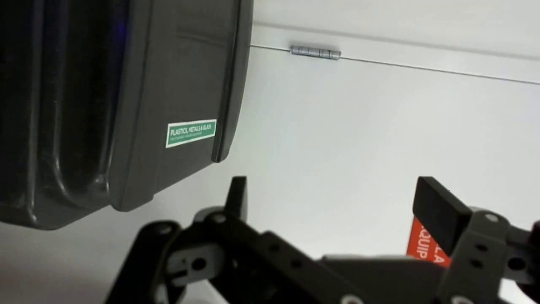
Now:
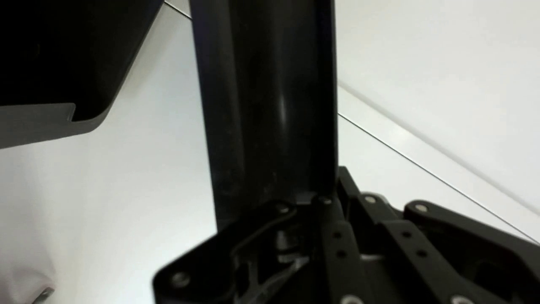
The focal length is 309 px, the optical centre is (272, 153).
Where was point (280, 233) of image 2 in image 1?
on the gripper
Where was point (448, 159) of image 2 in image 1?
[516, 53]
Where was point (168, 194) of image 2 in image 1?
[280, 188]
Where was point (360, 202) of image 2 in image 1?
on the gripper
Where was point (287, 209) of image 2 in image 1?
on the gripper
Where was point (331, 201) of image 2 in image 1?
on the gripper
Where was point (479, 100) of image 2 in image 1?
out of view
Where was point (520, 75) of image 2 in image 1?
out of view
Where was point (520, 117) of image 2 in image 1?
out of view
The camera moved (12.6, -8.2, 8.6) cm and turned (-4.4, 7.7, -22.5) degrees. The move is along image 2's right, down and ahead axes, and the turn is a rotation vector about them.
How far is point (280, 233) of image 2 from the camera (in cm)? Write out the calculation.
Same point in image 1: it moves with the camera, so can't triangulate
Depth ≈ 11.6 cm
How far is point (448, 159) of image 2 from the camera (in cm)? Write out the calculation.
Same point in image 1: (516, 53)
Lens distortion: small
Without the rotation = (516, 53) rotated by (4.4, -7.7, 22.5) degrees = (480, 124)
Parallax in y = 124 − 159 = -35 px
Pixels from centre = 124 − 153 = -29 px
Depth = (focal length × move down − pixels from centre × move ahead) ÷ parallax = (309 × (-8.2) − (-29) × 8.6) ÷ (-35) = (-2533.8 − (-249.4)) ÷ (-35) = -2284.4 ÷ (-35) = 65.3 cm
